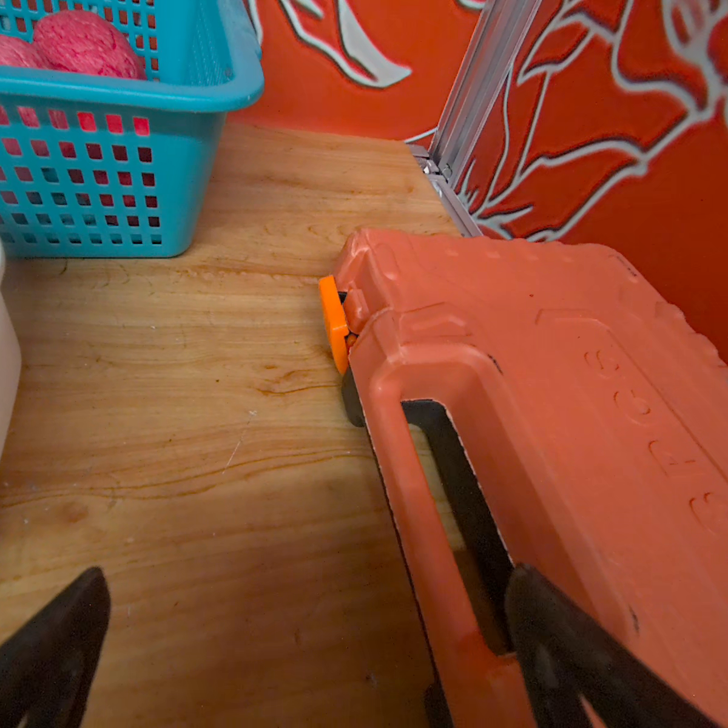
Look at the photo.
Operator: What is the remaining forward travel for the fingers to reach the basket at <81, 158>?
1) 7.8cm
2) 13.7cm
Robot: 2) 13.7cm
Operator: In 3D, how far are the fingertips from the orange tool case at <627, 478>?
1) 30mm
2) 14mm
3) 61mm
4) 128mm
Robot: 4) 128mm
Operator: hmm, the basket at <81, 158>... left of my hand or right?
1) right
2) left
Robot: 2) left
